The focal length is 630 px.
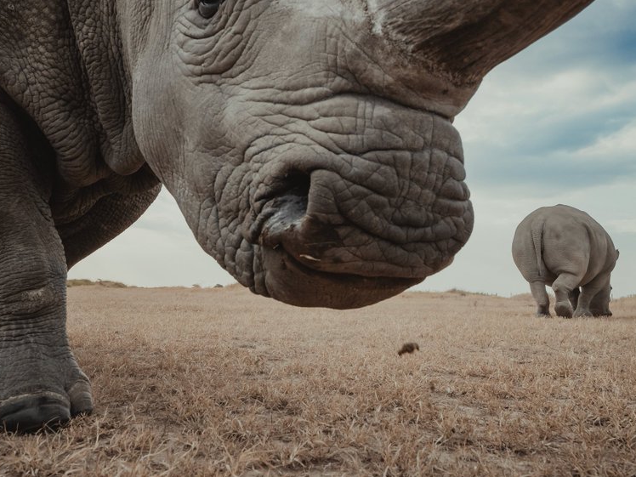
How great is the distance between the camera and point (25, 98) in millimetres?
2437

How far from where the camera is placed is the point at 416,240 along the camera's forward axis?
154 centimetres

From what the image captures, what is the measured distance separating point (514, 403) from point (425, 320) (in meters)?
4.43

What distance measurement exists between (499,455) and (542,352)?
2.47m

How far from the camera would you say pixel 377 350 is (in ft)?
13.3

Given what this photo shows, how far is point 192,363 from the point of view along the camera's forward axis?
3.37 meters

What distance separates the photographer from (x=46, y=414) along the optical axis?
2.10 meters

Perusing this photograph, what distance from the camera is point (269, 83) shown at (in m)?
1.65

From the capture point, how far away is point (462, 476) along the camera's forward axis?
5.44ft

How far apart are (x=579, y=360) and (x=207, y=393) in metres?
2.29

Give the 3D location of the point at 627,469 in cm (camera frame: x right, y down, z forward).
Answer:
(85, 63, 177)

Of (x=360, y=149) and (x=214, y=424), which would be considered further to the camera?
(x=214, y=424)

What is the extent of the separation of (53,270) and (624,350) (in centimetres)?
366

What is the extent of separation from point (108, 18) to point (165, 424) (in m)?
1.56

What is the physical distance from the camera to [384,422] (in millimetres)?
2181

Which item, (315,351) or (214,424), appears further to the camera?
(315,351)

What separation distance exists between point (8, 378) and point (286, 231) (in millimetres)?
1302

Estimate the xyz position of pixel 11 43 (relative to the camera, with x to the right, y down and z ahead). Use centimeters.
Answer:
(-120, -76, 244)

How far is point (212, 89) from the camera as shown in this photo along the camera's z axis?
182cm

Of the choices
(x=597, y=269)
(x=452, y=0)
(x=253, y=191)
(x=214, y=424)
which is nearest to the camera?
(x=452, y=0)

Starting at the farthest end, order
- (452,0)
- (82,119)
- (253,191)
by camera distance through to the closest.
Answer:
(82,119) → (253,191) → (452,0)

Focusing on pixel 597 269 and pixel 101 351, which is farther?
pixel 597 269

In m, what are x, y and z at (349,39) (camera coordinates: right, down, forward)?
(0.08, -0.48, 1.49)
